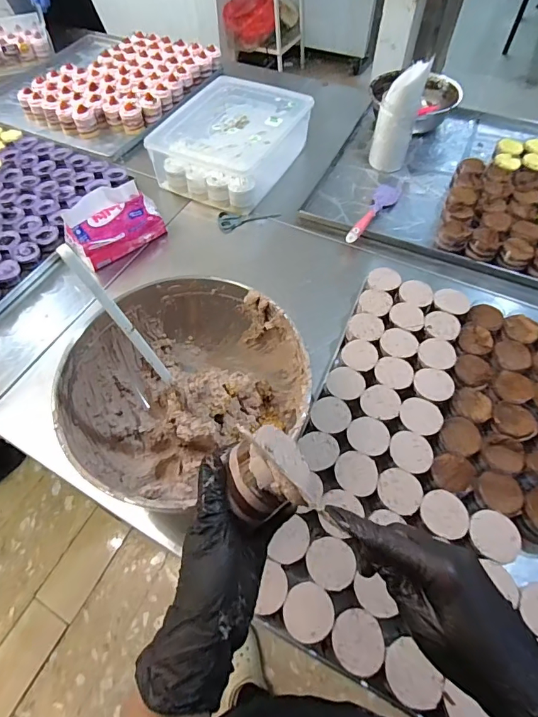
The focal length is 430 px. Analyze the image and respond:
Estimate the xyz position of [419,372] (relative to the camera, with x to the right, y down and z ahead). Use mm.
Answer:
(232, 16, 695)

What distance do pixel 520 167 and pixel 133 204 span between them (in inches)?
34.58

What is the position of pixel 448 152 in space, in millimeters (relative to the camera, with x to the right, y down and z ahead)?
(469, -546, 1107)

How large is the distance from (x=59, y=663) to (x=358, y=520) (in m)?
1.219

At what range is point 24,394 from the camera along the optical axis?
755 millimetres

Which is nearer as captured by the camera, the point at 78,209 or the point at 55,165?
the point at 78,209

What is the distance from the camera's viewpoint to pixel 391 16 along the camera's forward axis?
1855 mm

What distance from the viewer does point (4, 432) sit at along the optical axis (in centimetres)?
70.5

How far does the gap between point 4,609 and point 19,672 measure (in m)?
0.153

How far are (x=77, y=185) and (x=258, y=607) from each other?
0.924 meters

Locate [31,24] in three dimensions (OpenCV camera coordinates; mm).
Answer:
(-860, -1210, 1385)

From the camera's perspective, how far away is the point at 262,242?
3.159ft

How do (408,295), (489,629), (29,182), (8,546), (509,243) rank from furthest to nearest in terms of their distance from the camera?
(8,546)
(29,182)
(509,243)
(408,295)
(489,629)

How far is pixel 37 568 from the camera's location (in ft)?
4.149

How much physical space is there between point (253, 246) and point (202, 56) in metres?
0.765

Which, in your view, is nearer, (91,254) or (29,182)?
(91,254)

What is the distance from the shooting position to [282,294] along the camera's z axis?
1.000 metres

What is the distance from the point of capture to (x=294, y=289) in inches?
39.08

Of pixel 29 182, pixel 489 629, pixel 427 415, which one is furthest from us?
pixel 29 182

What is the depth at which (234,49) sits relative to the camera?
90.97 inches

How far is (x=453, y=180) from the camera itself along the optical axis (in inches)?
39.31

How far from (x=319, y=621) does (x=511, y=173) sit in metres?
0.980

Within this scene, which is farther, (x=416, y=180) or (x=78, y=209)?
(x=416, y=180)
